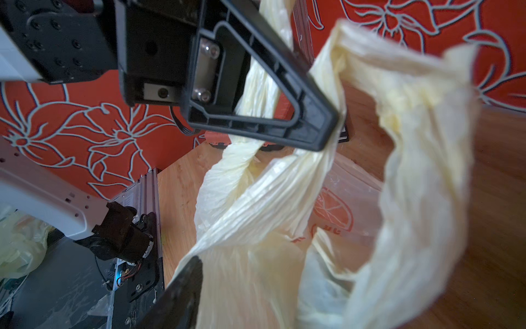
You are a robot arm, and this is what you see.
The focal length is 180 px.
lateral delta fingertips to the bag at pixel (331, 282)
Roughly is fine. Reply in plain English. The off-center distance of the bag at pixel (331, 282) from the gripper centerline is 3 cm right.
